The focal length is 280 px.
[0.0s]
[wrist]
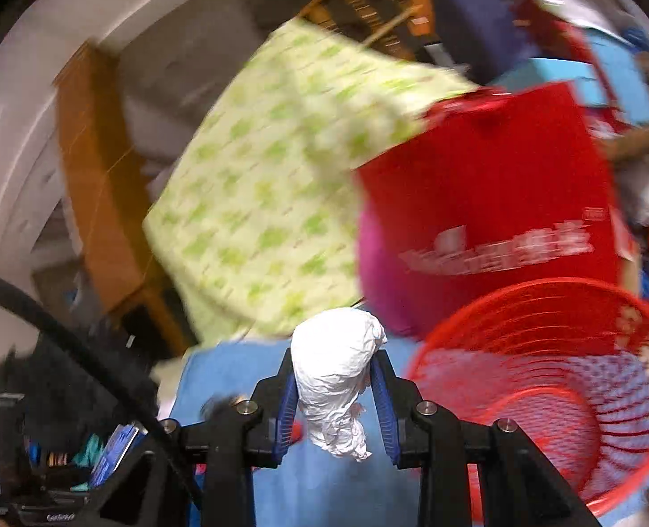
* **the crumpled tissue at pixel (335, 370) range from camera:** 10.4 cm
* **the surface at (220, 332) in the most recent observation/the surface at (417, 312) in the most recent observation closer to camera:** The surface at (417, 312) in the most recent observation
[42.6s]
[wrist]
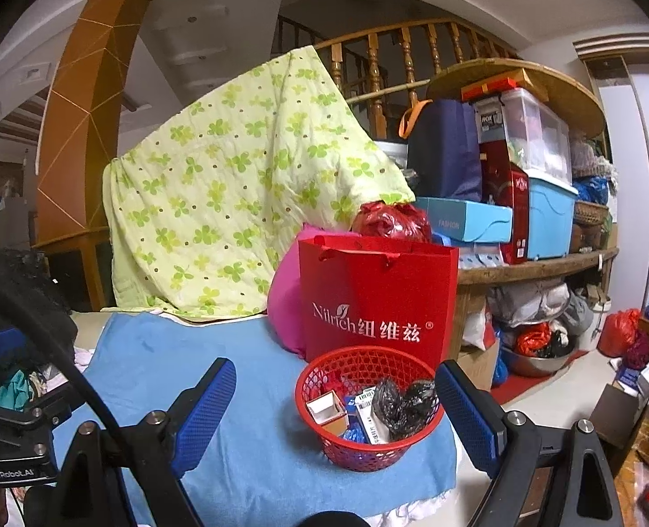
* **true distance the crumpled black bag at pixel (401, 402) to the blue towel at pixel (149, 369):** 70.6 cm
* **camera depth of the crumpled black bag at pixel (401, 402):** 38.6 cm
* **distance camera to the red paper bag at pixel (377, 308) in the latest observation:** 50.4 cm
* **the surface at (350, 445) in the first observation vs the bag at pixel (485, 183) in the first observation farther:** The bag at pixel (485, 183) in the first observation
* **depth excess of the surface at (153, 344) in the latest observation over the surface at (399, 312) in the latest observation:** 29.9 cm
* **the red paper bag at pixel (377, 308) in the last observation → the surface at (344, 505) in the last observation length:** 36.5 cm
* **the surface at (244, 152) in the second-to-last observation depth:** 113.4 cm
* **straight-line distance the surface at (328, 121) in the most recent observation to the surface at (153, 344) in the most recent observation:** 112.4 cm
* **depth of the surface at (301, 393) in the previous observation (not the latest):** 10.8 cm
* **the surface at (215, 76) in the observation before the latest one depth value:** 253.2 cm
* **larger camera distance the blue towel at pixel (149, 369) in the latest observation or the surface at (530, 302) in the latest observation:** The surface at (530, 302) in the latest observation
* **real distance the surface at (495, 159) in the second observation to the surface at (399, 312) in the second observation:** 66.6 cm
